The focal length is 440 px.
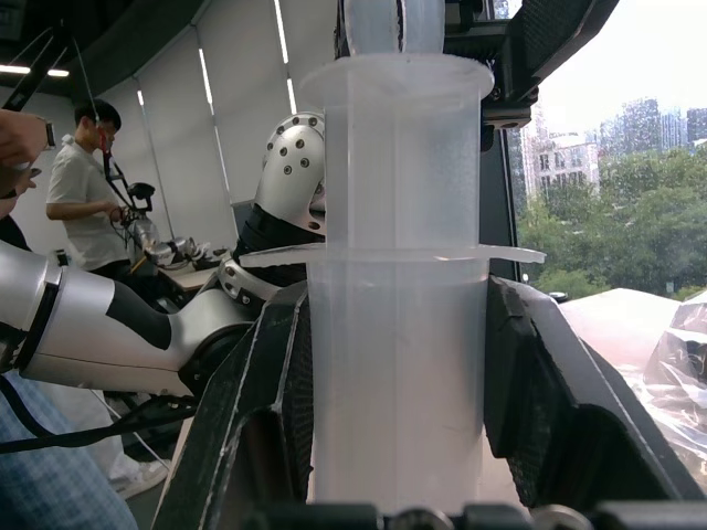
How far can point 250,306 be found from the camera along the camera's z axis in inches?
11.19

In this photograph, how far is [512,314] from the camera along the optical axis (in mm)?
75

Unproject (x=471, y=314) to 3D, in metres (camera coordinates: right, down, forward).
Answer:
(0.023, 0.009, 0.082)

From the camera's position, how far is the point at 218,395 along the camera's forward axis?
0.065 meters

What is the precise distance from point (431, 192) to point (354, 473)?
5.7 cm

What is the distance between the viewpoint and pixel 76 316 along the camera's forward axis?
238 millimetres

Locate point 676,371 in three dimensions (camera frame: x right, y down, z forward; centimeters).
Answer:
(24.4, 8.0, 31.7)

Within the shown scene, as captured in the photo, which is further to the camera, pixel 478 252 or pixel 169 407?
pixel 169 407

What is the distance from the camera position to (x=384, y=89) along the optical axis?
7.7 centimetres

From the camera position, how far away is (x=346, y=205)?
81 millimetres

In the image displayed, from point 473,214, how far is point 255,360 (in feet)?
0.158

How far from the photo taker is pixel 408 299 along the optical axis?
79mm

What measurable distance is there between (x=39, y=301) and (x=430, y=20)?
9.66 inches

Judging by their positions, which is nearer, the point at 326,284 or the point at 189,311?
the point at 326,284

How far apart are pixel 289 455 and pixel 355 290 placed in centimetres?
3.0

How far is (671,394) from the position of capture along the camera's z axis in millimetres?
311

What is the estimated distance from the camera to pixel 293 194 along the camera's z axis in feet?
0.838

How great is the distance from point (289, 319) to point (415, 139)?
4.0 centimetres

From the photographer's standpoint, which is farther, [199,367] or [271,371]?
[199,367]

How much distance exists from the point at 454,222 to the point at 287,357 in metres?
0.039

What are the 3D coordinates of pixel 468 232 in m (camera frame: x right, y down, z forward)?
(0.023, -0.006, 0.082)
